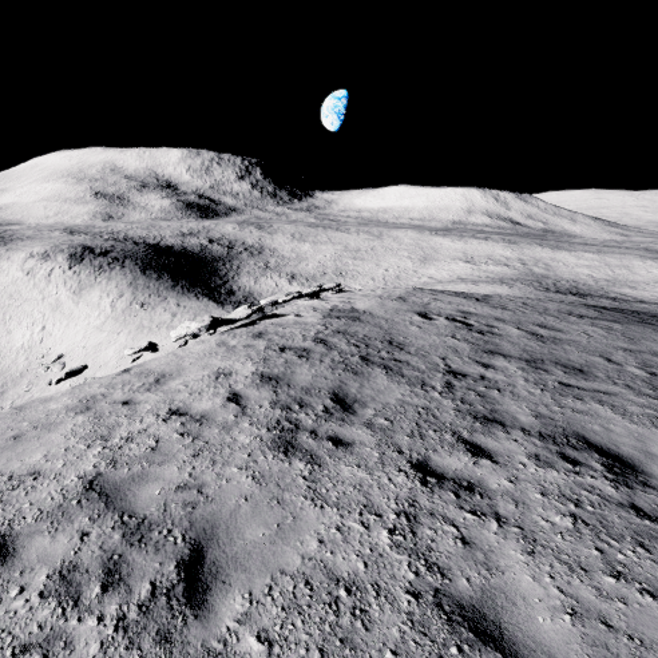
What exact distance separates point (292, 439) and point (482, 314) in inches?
437

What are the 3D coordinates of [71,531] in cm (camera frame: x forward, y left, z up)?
(435, 266, -208)

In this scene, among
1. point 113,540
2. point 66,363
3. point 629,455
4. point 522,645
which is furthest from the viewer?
point 66,363

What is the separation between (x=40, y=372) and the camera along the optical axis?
175 ft

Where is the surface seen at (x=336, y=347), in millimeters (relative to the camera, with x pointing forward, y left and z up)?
(10983, -158, -460)

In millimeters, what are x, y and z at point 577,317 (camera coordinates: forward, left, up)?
(15907, -8958, 420)

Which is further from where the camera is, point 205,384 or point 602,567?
point 205,384

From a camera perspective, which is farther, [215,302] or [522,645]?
[215,302]

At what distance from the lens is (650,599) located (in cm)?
398

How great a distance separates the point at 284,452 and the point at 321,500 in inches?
44.9

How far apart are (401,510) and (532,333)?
32.4ft

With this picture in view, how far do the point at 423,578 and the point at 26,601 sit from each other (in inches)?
136

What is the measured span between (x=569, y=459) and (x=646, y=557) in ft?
5.92

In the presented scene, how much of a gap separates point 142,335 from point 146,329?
57.3 inches

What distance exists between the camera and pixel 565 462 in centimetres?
615

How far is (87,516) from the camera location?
457 centimetres

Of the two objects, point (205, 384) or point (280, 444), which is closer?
point (280, 444)

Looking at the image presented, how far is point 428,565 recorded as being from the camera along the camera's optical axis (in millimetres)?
4213

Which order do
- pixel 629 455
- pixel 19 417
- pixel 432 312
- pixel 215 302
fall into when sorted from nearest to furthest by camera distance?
1. pixel 629 455
2. pixel 19 417
3. pixel 432 312
4. pixel 215 302

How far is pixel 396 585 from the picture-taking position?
3.96 m

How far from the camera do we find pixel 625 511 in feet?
16.9

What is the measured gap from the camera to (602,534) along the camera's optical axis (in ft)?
15.6

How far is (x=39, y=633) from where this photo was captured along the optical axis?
10.9ft
